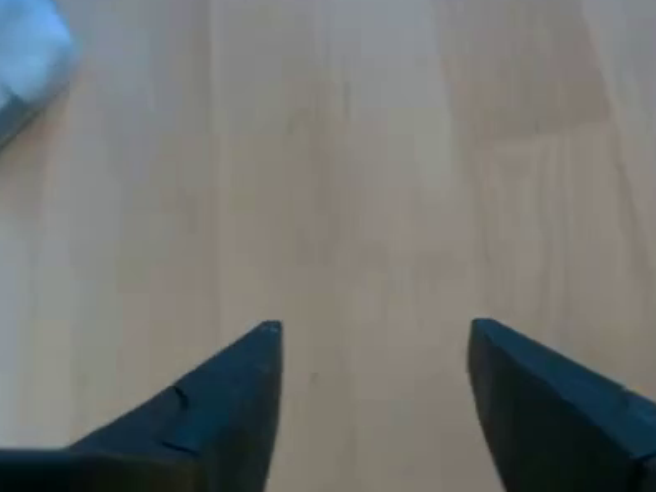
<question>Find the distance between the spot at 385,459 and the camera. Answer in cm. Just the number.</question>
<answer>16.4</answer>
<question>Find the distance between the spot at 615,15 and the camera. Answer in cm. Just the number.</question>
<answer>17.3</answer>
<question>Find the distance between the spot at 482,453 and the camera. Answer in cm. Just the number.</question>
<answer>15.5</answer>
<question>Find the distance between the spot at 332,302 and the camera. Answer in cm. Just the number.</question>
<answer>18.2</answer>
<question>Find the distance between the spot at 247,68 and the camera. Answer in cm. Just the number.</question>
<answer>21.9</answer>
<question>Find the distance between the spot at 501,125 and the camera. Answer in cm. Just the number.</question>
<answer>17.7</answer>
